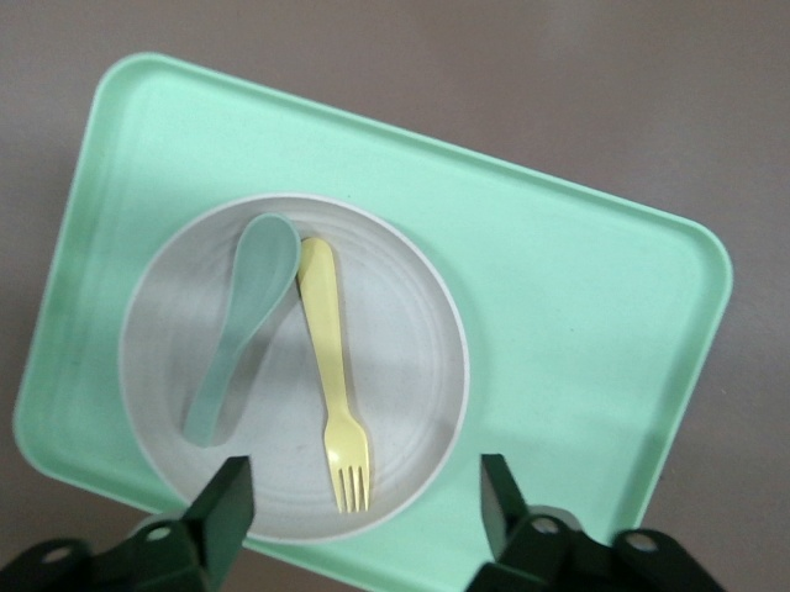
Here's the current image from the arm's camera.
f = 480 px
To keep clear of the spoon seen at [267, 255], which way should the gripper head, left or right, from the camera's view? right
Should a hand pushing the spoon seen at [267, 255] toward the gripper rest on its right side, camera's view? no
